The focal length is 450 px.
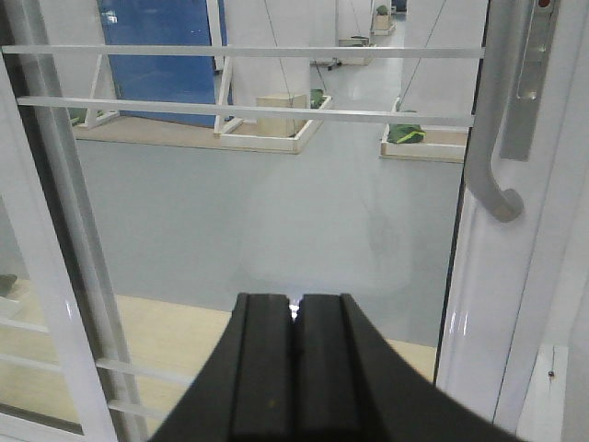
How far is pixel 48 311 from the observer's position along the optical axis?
2.578ft

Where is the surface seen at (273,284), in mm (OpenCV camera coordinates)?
(-31, 112, 658)

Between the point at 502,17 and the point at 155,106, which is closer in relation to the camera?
the point at 502,17

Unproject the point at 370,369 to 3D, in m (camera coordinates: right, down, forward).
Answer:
(0.013, 0.029, 0.082)

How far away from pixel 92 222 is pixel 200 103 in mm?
279

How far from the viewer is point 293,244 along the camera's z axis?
61.2 centimetres

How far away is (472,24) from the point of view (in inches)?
17.12

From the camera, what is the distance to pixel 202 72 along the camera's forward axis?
528mm

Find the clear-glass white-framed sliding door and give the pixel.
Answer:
[277, 203]

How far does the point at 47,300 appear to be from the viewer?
2.538ft

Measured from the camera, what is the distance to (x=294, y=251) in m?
0.617

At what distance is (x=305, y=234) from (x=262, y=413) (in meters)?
0.525

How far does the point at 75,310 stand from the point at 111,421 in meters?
0.260

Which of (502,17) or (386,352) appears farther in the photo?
(502,17)

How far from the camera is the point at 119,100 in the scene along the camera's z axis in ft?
1.915

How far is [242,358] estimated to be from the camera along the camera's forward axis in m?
0.088

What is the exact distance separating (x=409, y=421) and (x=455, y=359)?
0.572 meters

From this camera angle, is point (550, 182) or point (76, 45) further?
point (76, 45)
